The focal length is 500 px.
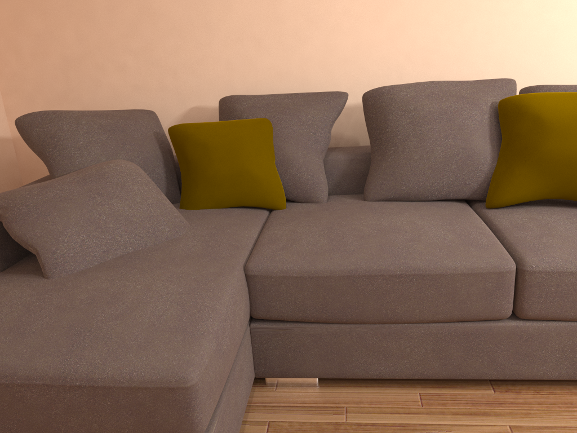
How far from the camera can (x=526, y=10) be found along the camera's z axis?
2.80m

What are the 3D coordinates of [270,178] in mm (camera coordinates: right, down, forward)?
(-93, -193, 2542)

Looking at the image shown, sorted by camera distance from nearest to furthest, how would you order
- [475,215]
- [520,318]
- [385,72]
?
[520,318] < [475,215] < [385,72]

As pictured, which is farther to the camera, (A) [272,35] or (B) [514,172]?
(A) [272,35]

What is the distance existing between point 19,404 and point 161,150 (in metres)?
1.62

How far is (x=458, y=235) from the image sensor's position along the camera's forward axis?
1.98 m

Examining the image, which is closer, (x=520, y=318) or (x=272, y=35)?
(x=520, y=318)

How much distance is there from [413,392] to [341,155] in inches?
50.8

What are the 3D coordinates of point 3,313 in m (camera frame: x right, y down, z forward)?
(-0.91, 0.31, 1.59)

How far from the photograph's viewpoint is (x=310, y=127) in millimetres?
2645

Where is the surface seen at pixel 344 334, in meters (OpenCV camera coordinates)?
(0.22, 0.46, 1.93)

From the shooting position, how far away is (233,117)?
279 cm

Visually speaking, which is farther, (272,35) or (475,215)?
(272,35)

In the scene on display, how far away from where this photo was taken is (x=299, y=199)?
2.62 meters

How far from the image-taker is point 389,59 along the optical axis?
2.96 metres

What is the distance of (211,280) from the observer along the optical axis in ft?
5.79

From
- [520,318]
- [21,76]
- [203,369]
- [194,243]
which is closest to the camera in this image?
[203,369]

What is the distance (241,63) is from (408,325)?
193cm

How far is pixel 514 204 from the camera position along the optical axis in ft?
7.63

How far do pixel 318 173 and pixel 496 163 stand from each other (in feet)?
2.83

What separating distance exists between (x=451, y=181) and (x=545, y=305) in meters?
0.79

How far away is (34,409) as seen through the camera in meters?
1.37

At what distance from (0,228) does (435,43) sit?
2.44 metres
